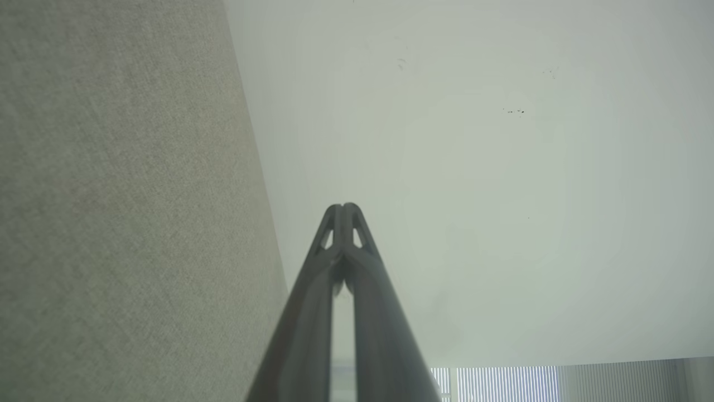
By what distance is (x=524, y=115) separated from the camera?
59.2 cm

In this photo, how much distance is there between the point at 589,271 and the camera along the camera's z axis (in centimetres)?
87.7

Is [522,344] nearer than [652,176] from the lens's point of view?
No

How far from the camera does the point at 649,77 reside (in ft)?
1.783

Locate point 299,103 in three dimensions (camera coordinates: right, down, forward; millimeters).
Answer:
(-114, -184, 566)

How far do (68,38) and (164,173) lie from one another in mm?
93

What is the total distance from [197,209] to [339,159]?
42.6 cm

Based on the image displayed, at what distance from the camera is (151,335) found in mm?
181

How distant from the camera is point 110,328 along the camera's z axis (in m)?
0.151

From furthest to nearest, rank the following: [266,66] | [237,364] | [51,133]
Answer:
[266,66], [237,364], [51,133]

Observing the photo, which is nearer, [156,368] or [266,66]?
[156,368]

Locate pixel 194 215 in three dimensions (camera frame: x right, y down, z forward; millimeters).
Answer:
(-136, 20, 230)

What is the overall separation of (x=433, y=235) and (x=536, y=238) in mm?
316

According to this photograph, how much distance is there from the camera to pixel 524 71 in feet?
1.771

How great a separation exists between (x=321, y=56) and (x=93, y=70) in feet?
1.419

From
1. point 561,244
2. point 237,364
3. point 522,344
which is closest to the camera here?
point 237,364

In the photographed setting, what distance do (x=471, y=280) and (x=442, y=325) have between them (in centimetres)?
24.5

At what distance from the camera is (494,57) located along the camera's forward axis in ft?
1.722

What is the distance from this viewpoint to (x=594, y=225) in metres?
0.770

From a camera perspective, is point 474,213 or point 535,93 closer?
point 535,93

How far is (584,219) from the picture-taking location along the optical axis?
2.482 feet

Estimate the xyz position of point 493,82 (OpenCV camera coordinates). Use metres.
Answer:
(0.284, -0.225, 0.552)

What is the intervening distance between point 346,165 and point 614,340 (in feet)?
3.810
